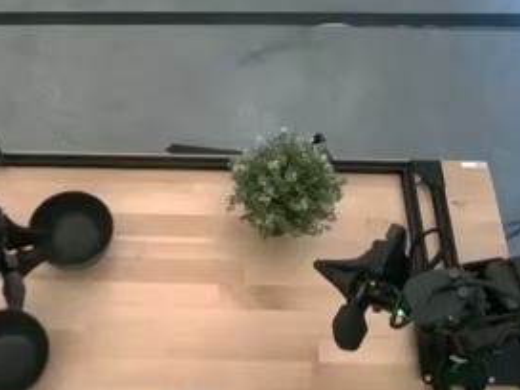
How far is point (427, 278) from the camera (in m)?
0.699
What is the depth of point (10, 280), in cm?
82.4
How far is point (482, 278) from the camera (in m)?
0.742
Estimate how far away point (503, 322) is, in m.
0.716
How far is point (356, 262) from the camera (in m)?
0.832
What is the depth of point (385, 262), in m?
0.743
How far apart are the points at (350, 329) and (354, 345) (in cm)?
3.7
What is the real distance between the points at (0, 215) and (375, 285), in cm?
49.6
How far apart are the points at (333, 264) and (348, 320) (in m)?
0.107
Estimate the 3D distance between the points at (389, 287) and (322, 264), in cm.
14.0
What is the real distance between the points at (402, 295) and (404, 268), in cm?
3.4
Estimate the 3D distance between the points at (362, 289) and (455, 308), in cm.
15.2
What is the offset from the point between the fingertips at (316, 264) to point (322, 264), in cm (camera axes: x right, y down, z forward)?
0.6, 0.0, -0.8
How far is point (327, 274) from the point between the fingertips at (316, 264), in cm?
2.8
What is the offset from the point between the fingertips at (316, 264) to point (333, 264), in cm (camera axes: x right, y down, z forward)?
1.9, 0.0, -2.0
